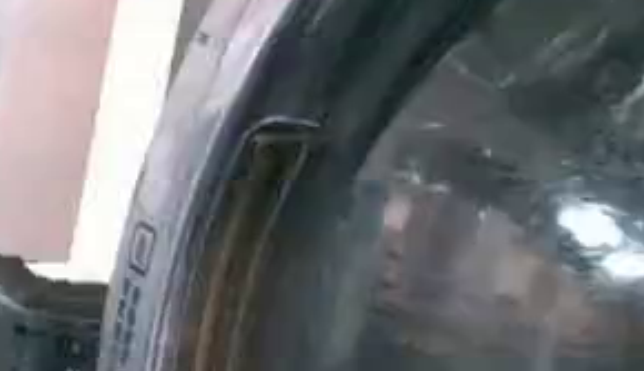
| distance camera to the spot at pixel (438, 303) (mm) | 317 |
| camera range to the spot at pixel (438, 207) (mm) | 315 |
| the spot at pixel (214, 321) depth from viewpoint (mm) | 290 |
